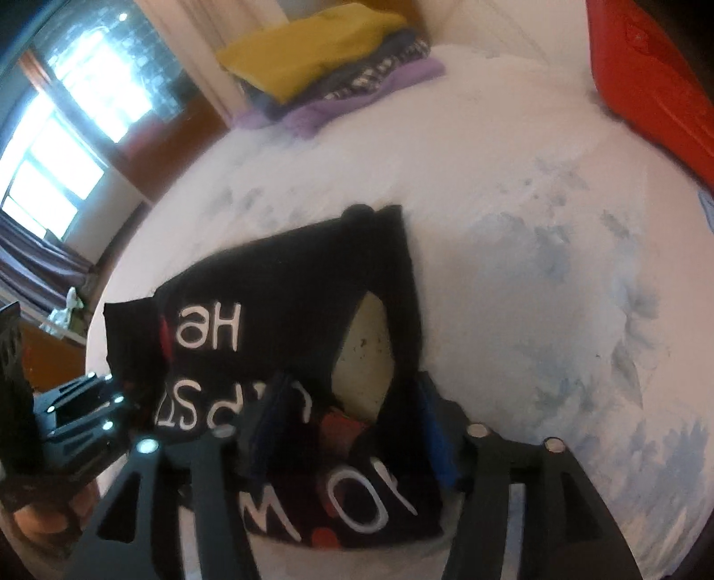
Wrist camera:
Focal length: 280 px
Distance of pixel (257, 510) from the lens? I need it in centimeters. 7.9
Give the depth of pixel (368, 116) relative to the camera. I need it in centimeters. 24.8
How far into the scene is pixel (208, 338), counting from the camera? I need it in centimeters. 12.6
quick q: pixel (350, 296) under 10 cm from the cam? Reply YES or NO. NO
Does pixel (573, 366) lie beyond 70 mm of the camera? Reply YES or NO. YES
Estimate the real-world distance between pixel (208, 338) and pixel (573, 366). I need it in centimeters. 17.9
